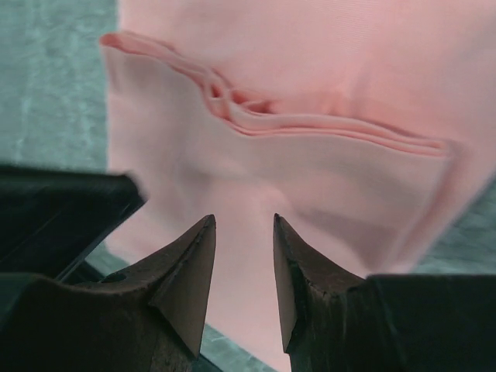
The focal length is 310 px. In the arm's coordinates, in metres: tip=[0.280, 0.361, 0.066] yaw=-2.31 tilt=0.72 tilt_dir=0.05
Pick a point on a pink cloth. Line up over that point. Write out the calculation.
Pink cloth: pixel (339, 116)
Where the gripper would land: (289, 187)
Offset right in the picture ≈ 0.027 m
Offset up in the picture ≈ 0.046 m
Picture right, in the arm's axes = (cos(yaw), sin(yaw)) = (cos(-2.31), sin(-2.31)) = (-0.674, -0.739)
Picture up, in the arm's axes = (-sin(yaw), cos(yaw)) = (0.739, -0.674)
Move = offset right × picture right + offset up × picture up = 0.027 × (-0.674, -0.739) + 0.046 × (0.739, -0.674) = (0.016, -0.051) m
Goal = tip + move = (0.280, 0.361) + (0.016, -0.051) = (0.296, 0.310) m
Length of the move = √(0.016² + (-0.051)²) = 0.053 m
Lined up already (within 0.02 m)? 0.053 ≥ 0.02, so no
